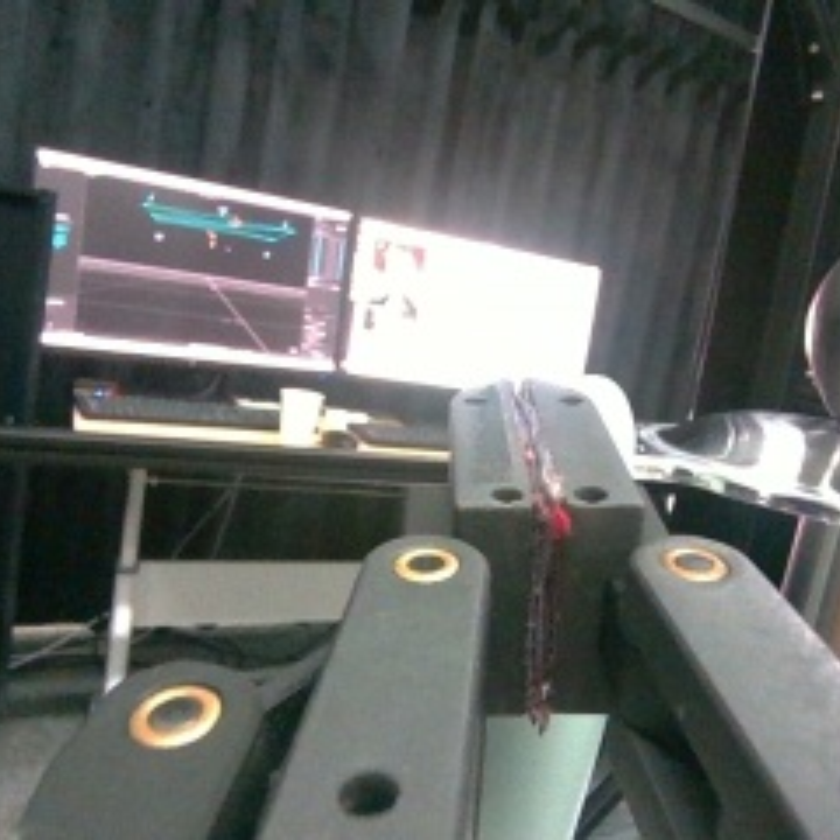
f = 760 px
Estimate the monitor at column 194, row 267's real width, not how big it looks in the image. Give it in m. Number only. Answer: 0.343
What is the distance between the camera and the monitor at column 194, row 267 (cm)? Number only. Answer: 147.9
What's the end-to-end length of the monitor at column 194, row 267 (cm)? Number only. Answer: 54.1
